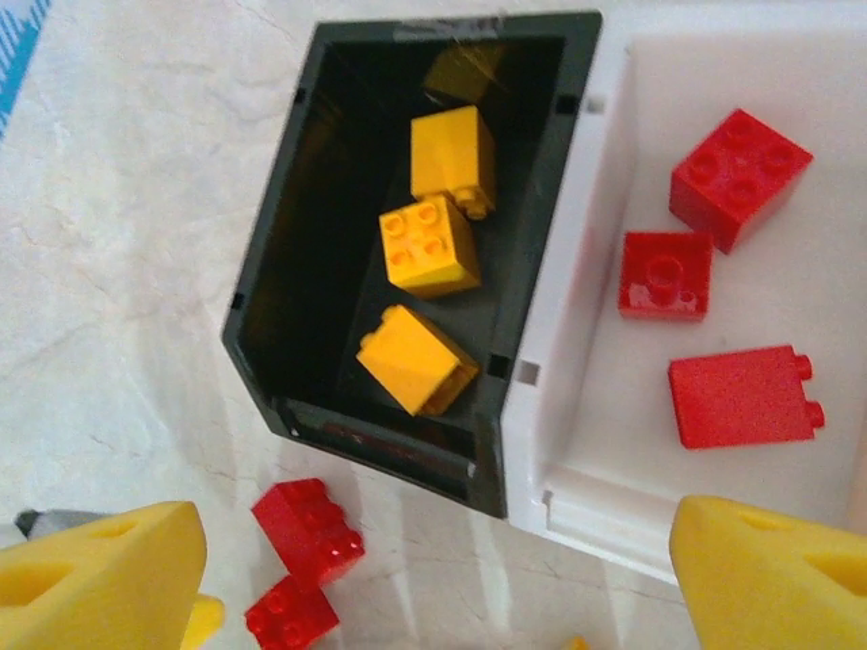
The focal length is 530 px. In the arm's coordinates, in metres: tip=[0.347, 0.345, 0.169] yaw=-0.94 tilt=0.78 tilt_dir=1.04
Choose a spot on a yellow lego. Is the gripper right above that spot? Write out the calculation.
Yellow lego: at (411, 358)
Where the gripper would land: (543, 492)
Offset right in the picture ~ -0.056 m
Offset up in the picture ~ 0.054 m
Picture right, in the arm's axes = (cos(yaw), sin(yaw)) = (cos(-0.94), sin(-0.94)) = (0.590, -0.808)
Picture up, in the arm's axes = (-sin(yaw), cos(yaw)) = (0.808, 0.590)
Move = offset right * picture right + offset up * picture up = -0.056 * (0.590, -0.808) + 0.054 * (0.808, 0.590) = (0.011, 0.077) m
New position = tip + move = (0.347, 0.345) + (0.011, 0.077) = (0.358, 0.422) m
Distance to move = sqrt(0.011**2 + 0.077**2) = 0.078 m
Lined up (within 0.02 m)? 0.078 >= 0.02, so no
